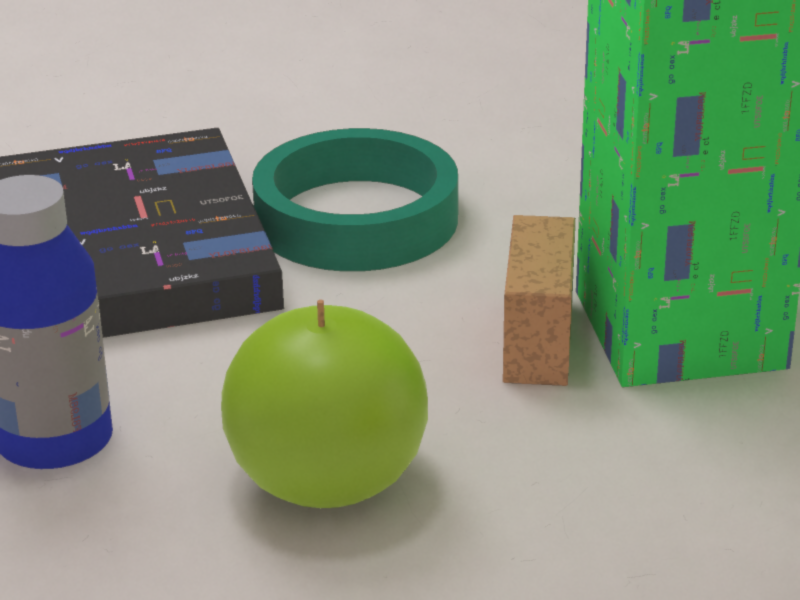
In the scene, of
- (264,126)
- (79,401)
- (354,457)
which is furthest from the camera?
(264,126)

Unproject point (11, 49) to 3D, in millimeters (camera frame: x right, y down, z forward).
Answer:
(-219, -141, 1053)

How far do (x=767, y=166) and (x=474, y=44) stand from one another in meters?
0.360

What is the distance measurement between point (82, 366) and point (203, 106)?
31.1cm

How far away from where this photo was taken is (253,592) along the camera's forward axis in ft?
2.153

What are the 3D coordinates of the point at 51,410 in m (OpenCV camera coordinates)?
(-0.131, 0.042, 0.705)

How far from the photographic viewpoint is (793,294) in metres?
0.750

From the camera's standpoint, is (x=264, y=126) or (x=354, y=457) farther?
(x=264, y=126)

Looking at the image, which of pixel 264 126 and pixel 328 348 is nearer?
pixel 328 348

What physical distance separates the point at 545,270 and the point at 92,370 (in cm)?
18.5

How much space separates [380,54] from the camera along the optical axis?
104.0 centimetres

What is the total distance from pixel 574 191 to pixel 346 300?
14.5cm

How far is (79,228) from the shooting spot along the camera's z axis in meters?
0.836

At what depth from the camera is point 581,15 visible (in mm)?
1083

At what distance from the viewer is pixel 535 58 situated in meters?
1.033

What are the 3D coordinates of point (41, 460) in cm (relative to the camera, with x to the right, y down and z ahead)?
(-13.7, 6.1, 71.7)

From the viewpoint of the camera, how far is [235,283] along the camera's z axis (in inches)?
31.51

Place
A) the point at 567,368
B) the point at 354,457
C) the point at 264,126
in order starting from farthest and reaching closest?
1. the point at 264,126
2. the point at 567,368
3. the point at 354,457

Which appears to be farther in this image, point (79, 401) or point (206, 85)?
point (206, 85)

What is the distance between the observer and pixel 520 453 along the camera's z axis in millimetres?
724

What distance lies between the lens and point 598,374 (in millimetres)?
769

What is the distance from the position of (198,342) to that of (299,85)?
0.835ft

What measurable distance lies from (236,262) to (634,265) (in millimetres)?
180
